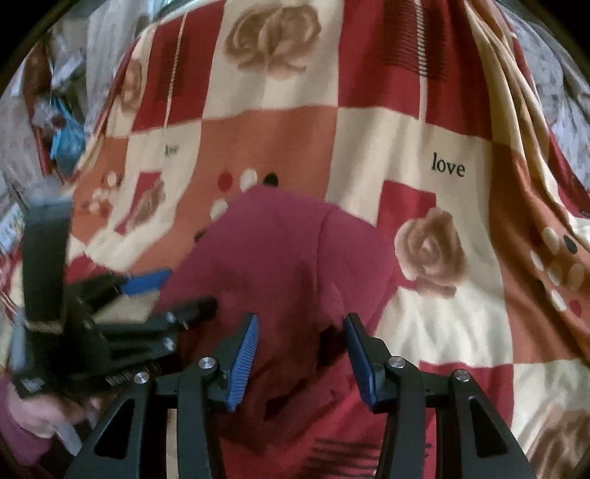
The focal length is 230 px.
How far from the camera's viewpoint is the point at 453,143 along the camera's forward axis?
237 mm

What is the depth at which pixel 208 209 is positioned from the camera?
0.35 metres

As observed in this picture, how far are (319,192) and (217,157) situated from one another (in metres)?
0.18

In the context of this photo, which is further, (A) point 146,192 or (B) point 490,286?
(A) point 146,192

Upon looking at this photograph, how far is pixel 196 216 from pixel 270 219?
20.3 cm

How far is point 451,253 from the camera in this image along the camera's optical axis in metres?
0.25

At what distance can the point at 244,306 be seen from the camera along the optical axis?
169mm

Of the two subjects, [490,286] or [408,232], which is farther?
[408,232]

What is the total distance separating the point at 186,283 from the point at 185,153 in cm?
29.6

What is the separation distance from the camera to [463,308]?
19.3cm

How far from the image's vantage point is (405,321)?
19.6 centimetres

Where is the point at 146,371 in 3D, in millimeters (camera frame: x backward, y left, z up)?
(-95, 83, -63)

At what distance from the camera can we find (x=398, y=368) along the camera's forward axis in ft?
0.23

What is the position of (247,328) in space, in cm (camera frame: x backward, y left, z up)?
(-10.6, 2.3, -3.5)

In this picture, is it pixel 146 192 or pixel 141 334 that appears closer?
pixel 141 334

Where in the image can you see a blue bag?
(66, 144)

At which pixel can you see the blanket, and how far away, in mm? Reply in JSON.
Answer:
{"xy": [423, 122], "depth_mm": 239}

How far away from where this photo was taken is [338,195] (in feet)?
0.95

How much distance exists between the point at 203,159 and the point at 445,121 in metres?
0.39
